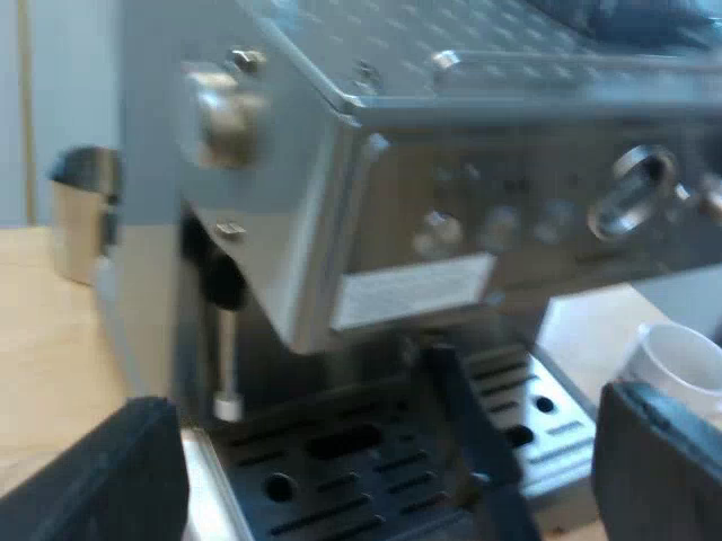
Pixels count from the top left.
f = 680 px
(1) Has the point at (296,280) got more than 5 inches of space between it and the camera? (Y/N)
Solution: Y
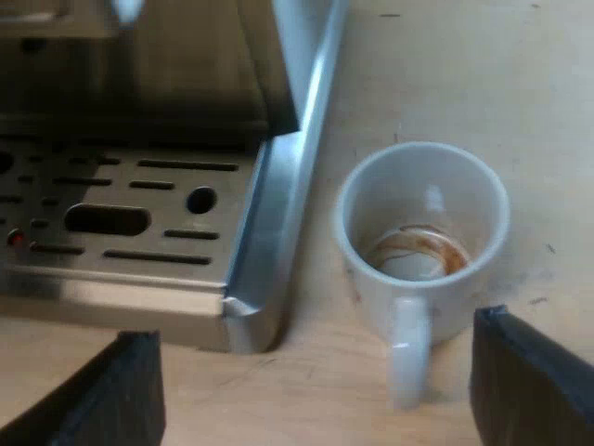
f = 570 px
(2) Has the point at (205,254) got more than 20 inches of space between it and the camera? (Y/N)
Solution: N
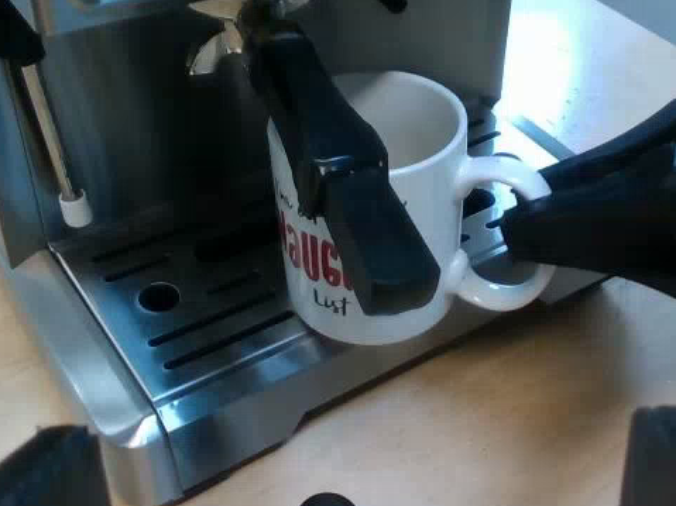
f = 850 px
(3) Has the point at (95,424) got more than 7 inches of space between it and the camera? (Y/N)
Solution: Y
